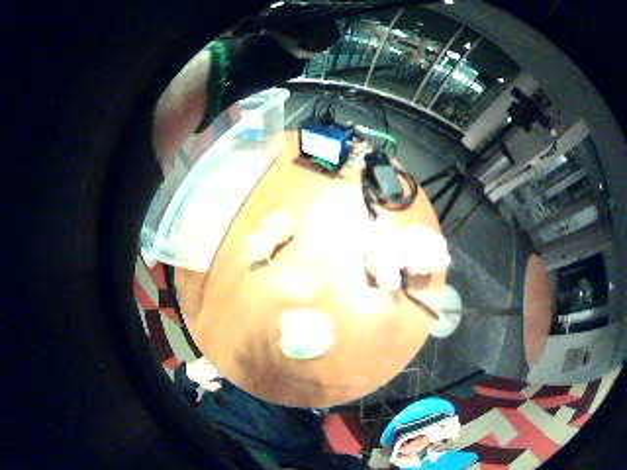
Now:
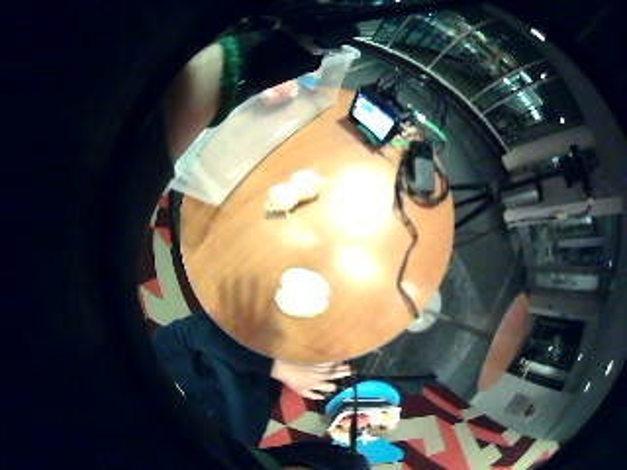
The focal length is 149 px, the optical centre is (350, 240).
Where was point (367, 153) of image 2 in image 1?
[328, 180]
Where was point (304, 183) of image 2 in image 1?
[277, 226]
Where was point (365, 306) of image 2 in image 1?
[376, 327]
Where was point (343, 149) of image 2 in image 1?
[305, 184]
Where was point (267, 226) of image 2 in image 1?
[254, 277]
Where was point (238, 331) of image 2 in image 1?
[258, 390]
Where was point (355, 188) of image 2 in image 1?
[327, 217]
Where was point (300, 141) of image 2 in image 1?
[265, 190]
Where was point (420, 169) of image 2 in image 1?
[382, 177]
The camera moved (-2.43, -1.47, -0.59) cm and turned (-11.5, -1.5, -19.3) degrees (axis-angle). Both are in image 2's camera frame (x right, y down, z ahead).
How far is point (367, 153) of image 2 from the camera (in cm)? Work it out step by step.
In image 1: (328, 180)
Lens distortion: too large to triangulate
Estimated depth ≈ 33.9 cm
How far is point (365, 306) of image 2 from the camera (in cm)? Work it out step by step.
In image 1: (376, 327)
Lens distortion: too large to triangulate
Estimated depth ≈ 29.7 cm
